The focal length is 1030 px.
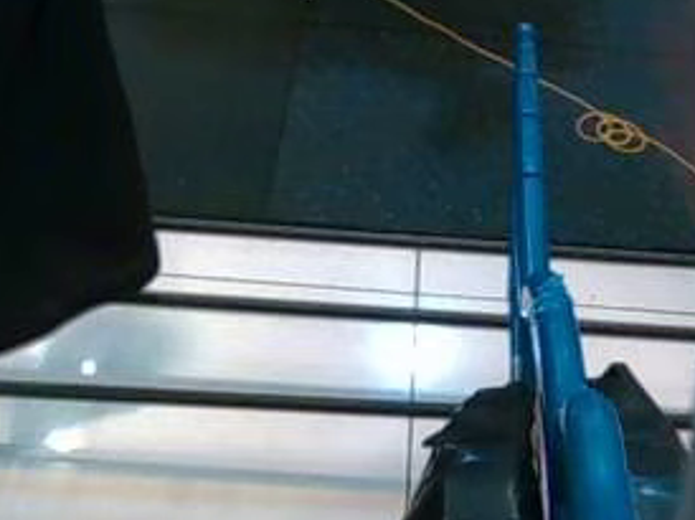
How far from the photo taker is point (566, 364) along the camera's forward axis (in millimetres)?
86

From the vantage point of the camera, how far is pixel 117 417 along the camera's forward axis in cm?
98.9

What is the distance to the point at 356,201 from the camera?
1.204m

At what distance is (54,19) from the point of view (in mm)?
693

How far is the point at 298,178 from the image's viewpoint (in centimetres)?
123.4

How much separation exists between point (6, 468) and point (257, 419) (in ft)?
0.743

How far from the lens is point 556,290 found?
0.100m

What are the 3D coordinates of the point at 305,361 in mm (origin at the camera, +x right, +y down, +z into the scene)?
(-40, 103, 1038)

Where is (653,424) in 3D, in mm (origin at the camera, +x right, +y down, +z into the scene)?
(24, 13, 77)

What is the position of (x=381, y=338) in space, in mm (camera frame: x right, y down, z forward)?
(37, 82, 1062)

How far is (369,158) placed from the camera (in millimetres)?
1264

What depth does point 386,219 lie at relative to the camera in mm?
1182

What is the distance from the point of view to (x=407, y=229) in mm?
1168

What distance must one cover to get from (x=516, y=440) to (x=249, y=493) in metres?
0.870
